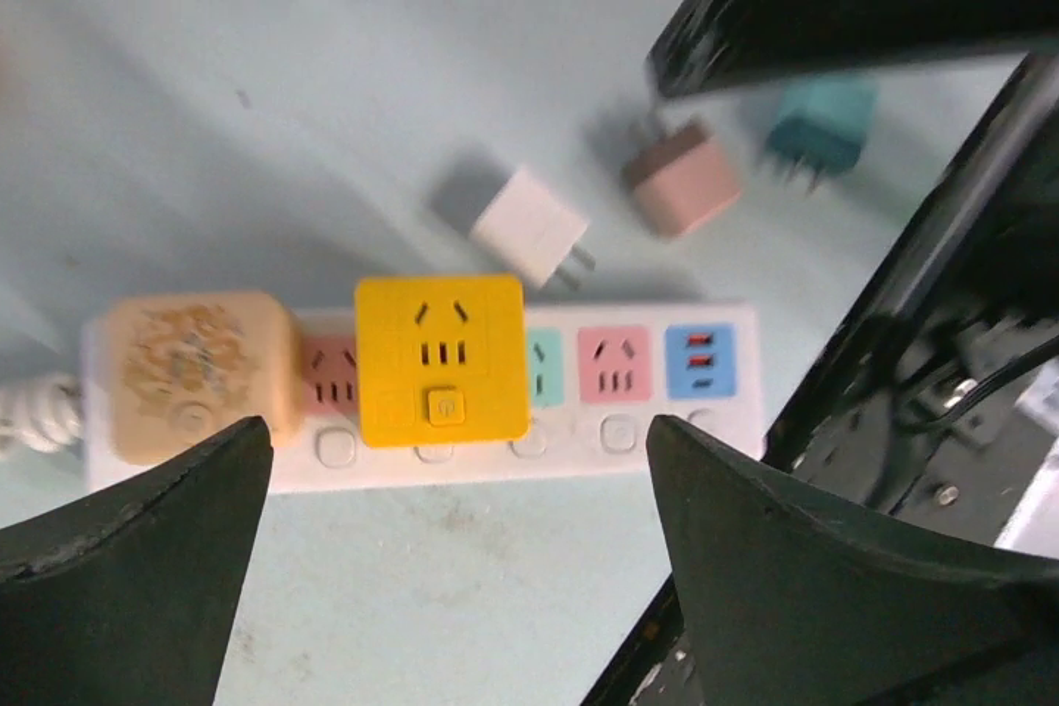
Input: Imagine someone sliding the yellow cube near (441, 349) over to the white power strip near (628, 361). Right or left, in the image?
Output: right
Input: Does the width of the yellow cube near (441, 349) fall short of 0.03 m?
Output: no
